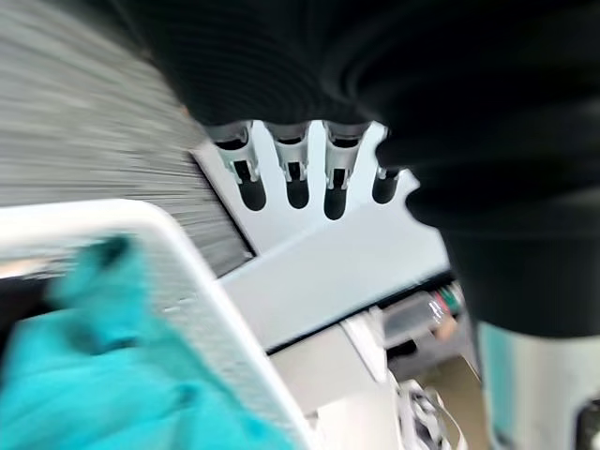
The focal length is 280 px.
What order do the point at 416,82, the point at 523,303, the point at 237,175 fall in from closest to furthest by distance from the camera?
1. the point at 416,82
2. the point at 523,303
3. the point at 237,175

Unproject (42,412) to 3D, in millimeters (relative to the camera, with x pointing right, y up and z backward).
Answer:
(-138, -92, -145)

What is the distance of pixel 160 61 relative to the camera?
0.253 ft

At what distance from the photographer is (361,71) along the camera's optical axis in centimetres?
6.3

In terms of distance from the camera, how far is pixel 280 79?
0.074 metres

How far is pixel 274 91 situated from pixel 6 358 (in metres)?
0.197

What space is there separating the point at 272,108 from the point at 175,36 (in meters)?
0.029

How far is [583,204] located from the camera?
65 mm

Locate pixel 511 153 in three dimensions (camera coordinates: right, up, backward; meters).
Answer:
(0.046, 0.018, -0.064)

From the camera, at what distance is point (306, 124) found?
0.140 meters

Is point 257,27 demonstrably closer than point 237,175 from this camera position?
Yes

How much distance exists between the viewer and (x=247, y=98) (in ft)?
0.267

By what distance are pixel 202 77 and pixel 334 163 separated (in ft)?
0.306

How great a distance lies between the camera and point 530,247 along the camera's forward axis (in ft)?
0.249

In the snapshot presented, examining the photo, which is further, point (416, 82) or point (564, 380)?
point (564, 380)

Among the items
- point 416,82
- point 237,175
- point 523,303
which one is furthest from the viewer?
point 237,175

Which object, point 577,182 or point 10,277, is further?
point 10,277

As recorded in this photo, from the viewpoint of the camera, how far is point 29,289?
6.68 inches

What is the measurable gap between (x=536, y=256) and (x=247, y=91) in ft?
0.297

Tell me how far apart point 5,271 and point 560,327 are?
0.869 feet

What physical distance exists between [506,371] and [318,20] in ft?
0.420

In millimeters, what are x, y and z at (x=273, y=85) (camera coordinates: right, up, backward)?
(-9, 39, -76)

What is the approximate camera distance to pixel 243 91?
7.9cm
